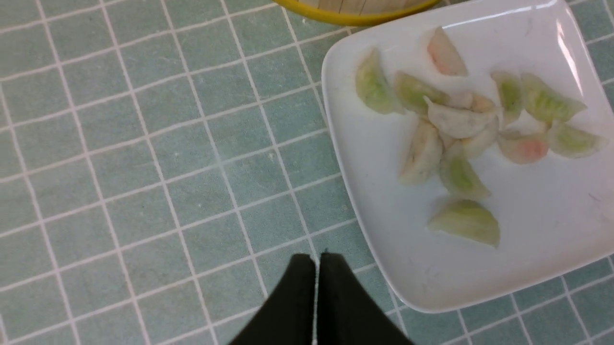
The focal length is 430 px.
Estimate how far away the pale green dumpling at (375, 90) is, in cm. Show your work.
Real size ≈ 4.6 cm
Opposite edges: (363, 61), (385, 113)
Size in pixels = √((385 - 363)² + (113 - 61)²) = 56 px
Depth = focal length × real size / size in pixels = 430 × 4.6 / 56 = 35.3 cm
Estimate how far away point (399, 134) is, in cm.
36.3
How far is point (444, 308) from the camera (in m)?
0.33
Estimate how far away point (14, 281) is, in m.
0.33
